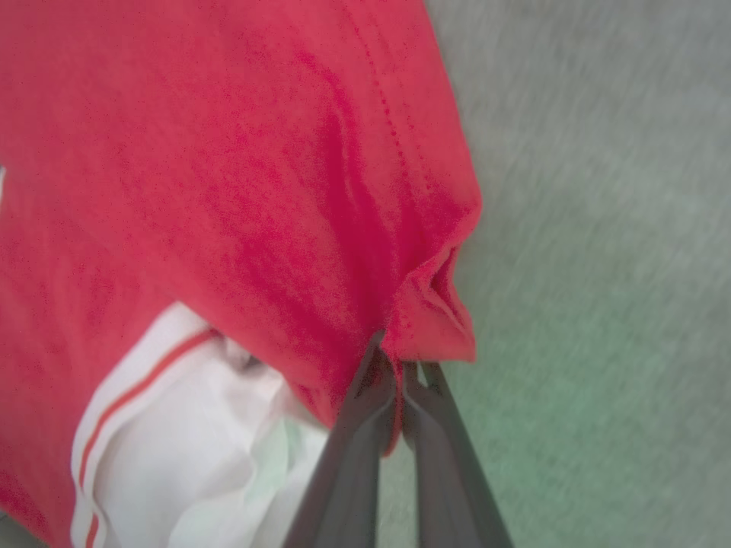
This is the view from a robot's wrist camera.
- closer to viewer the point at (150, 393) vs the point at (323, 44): the point at (323, 44)
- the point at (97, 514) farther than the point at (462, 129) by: 3.2 centimetres
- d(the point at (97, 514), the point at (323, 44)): 17.0 centimetres
